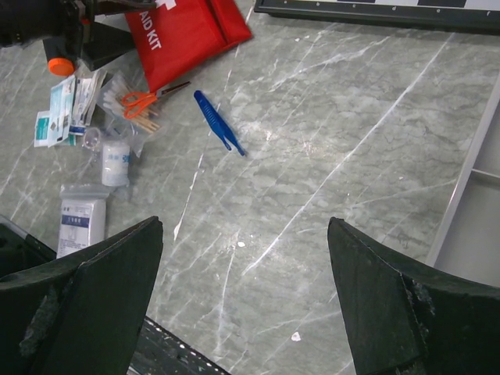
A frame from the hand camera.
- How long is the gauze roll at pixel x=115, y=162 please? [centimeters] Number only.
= 6.1
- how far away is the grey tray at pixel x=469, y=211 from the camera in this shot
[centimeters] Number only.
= 24.9
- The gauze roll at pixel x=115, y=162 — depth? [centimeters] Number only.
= 37.6
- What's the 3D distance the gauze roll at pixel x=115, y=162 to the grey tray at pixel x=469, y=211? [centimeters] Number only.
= 37.3
